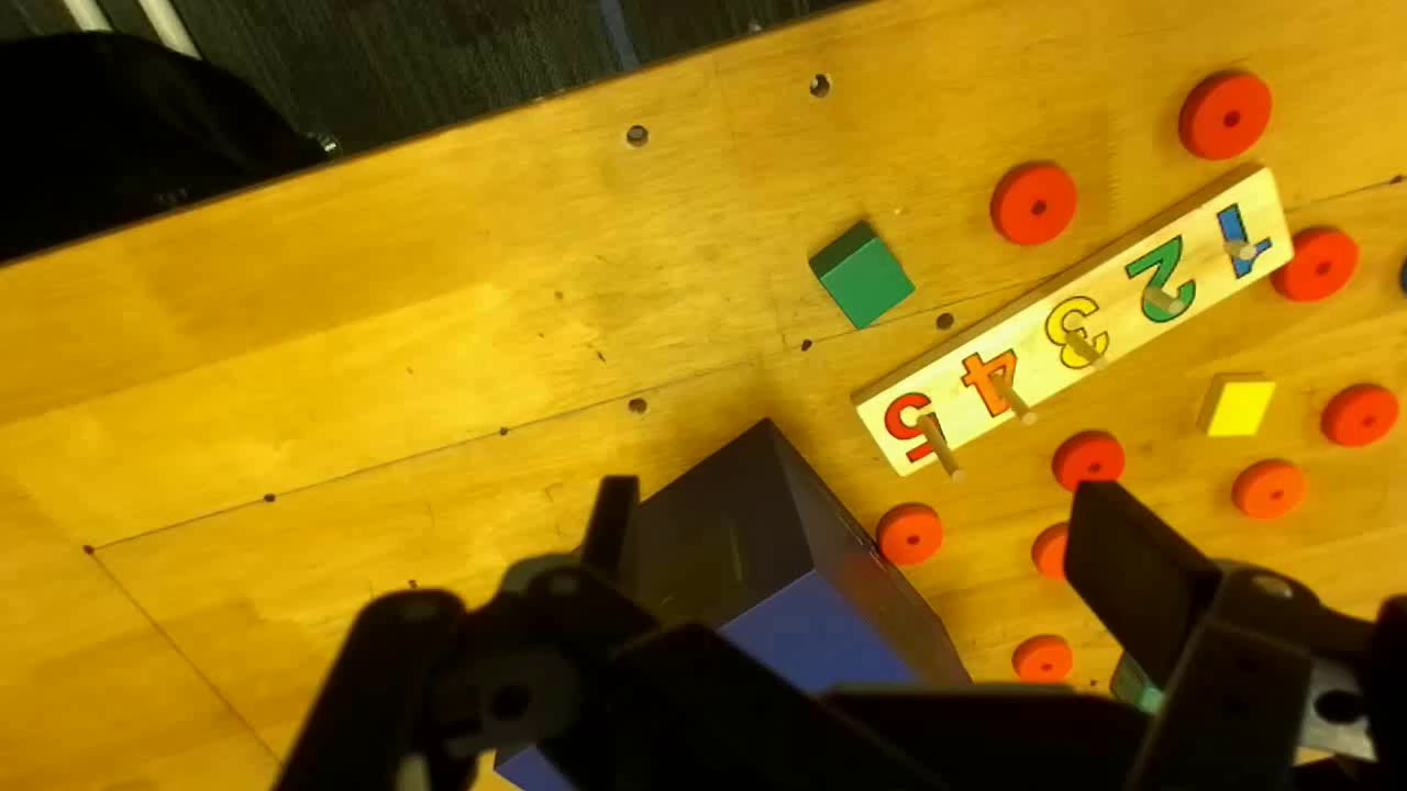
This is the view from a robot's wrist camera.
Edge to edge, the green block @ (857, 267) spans three centimetres.
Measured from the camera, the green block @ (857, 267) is thirty-six centimetres away.
